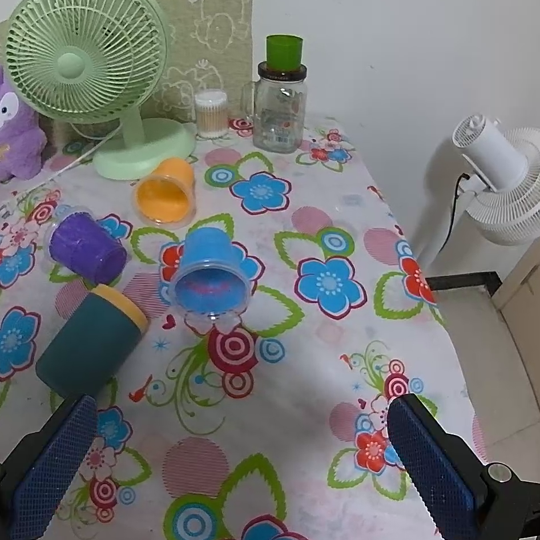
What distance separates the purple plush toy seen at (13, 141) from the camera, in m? 0.470 m
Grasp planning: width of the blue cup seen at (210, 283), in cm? 5.9 cm
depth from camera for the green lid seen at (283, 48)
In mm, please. 399 mm
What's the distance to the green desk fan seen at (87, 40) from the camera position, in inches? 11.2 in
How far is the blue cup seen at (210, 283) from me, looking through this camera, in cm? 38.4 cm
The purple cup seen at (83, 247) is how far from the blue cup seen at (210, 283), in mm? 146 mm
